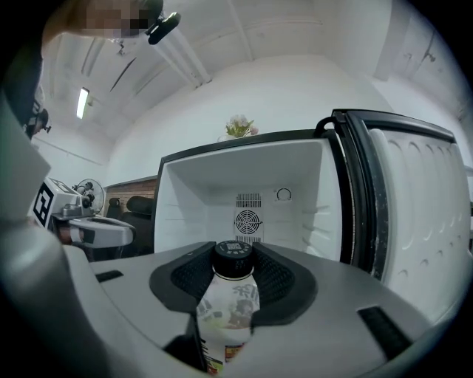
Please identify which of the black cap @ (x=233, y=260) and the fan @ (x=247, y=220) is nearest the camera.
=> The black cap is nearer.
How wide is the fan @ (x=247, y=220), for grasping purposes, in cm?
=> Maybe 8.2 centimetres.
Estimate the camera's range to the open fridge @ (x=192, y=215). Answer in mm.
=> It's about 363 millimetres away.
